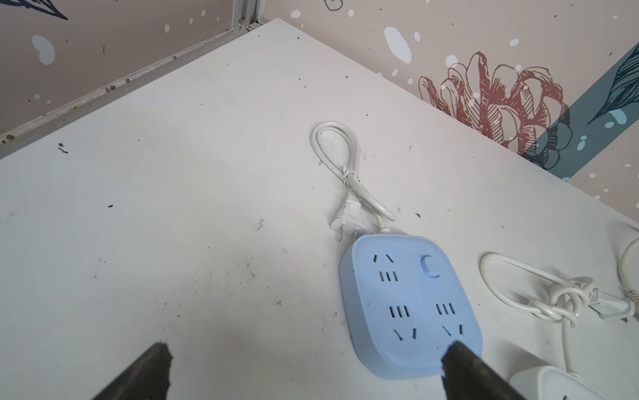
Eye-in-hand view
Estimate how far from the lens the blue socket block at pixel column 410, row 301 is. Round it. It's 0.22 m away.
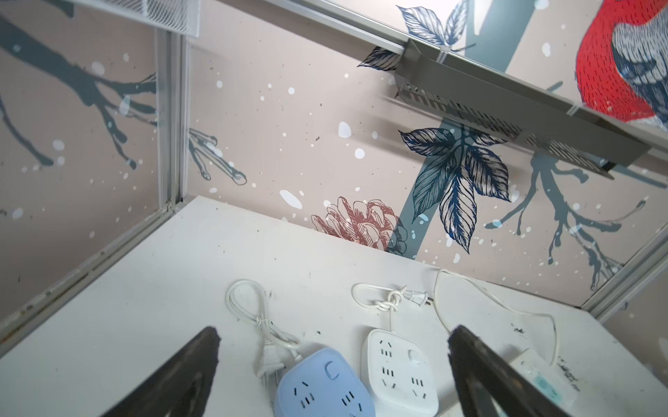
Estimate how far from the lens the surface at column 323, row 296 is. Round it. It's 0.43 m away.
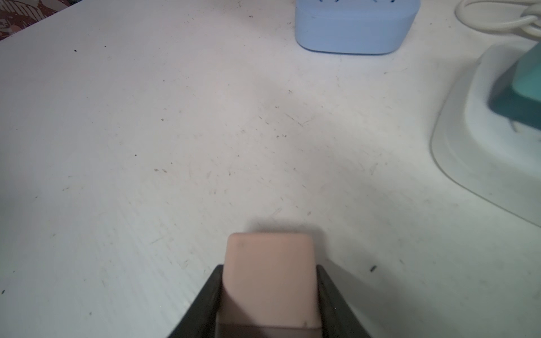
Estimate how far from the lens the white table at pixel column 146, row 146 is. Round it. It's 0.15 m away.
